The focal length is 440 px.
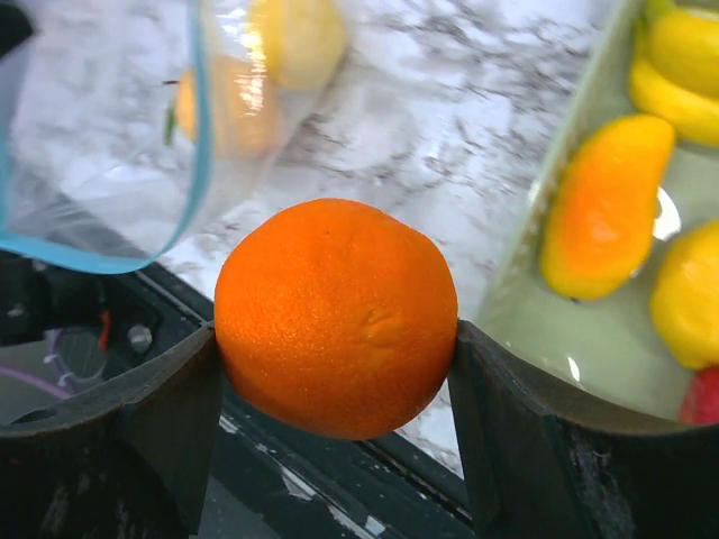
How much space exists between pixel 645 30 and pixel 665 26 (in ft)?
0.083

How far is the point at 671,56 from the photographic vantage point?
245 mm

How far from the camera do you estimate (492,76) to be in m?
0.329

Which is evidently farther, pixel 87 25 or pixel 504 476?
pixel 87 25

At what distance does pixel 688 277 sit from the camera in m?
0.242

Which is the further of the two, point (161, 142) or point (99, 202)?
point (99, 202)

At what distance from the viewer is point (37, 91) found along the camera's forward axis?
0.530m

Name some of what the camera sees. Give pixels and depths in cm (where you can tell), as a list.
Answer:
- red fruit (706, 400)
- orange wedge (336, 320): 10.8 cm

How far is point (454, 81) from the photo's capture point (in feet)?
1.115

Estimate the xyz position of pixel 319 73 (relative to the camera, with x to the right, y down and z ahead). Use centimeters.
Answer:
(-3.4, -15.4, 33.9)

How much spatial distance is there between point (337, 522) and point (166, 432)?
35.5 centimetres

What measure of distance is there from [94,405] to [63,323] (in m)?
0.453

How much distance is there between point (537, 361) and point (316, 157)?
0.807ft

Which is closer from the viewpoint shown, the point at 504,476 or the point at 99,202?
the point at 504,476

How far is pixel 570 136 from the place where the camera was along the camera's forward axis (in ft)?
0.830

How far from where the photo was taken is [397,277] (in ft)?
0.375

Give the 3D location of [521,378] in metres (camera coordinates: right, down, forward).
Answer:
(0.033, 0.022, 0.090)

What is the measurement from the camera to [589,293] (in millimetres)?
276
